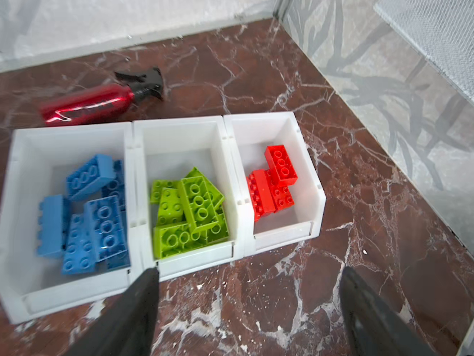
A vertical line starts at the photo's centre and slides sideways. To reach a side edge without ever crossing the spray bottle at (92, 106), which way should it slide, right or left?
Right
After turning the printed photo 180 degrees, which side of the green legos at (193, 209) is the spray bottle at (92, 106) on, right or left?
Right
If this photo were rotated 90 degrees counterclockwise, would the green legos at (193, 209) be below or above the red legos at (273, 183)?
Below
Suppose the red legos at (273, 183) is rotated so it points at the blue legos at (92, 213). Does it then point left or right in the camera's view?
Left
